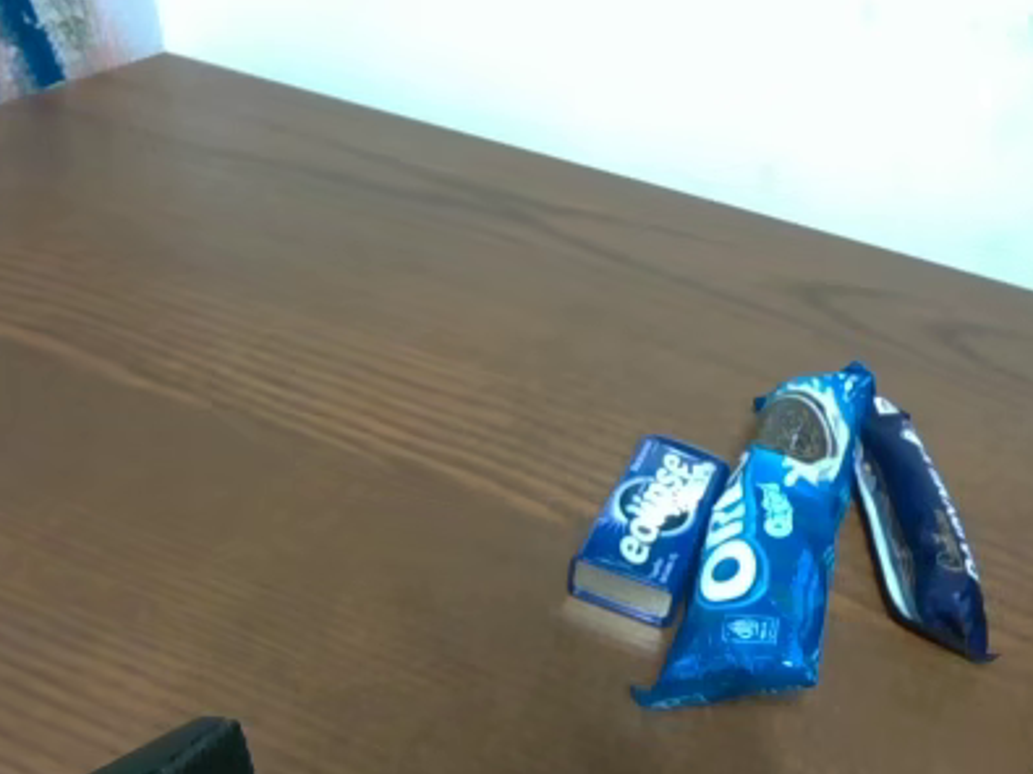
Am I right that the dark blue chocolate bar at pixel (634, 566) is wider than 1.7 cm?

yes

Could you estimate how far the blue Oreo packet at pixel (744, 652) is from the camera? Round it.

26 cm

